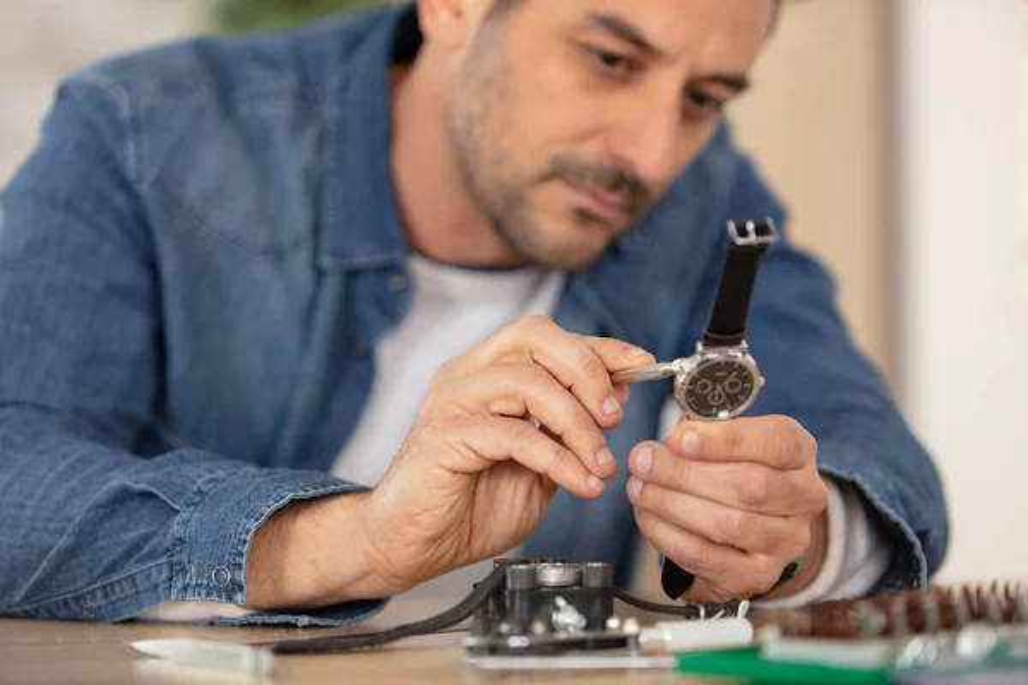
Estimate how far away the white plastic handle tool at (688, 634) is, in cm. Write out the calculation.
Edges: (638, 640), (753, 632)
True span across the line of sight ≈ 7.5 cm
Span in the image = √((753 − 638)² + (640 − 632)²) = 115 px
Focal length ≈ 1280 px
Distance = focal length × true span ÷ span in the image = 1280 × 7.5 ÷ 115 = 83.5 cm
